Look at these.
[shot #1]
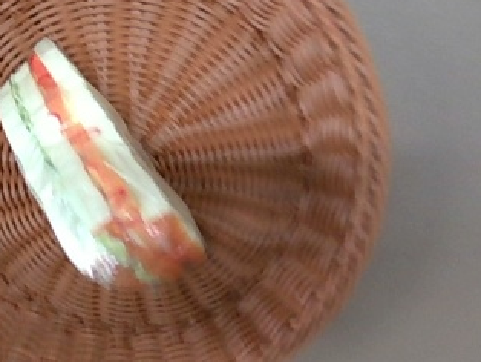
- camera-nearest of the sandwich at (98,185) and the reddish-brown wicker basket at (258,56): sandwich
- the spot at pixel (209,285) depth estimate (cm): 36.7
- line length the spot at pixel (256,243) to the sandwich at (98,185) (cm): 13.2
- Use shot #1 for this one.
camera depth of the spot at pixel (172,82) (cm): 34.7
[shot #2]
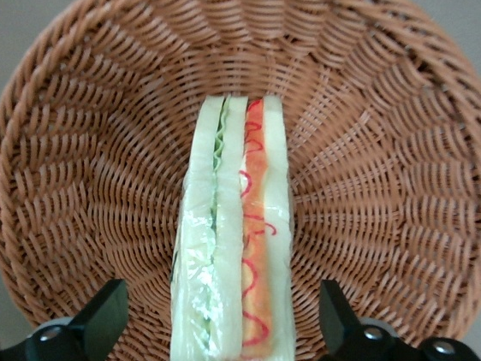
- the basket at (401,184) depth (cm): 21.5
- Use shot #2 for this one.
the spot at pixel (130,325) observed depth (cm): 24.3
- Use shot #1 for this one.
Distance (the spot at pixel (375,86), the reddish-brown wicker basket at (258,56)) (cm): 7.4
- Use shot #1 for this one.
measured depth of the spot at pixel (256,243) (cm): 36.5
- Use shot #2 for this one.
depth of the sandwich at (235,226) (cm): 14.9
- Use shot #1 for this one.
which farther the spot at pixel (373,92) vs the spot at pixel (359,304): spot at pixel (359,304)
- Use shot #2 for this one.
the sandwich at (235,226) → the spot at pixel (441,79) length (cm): 12.4
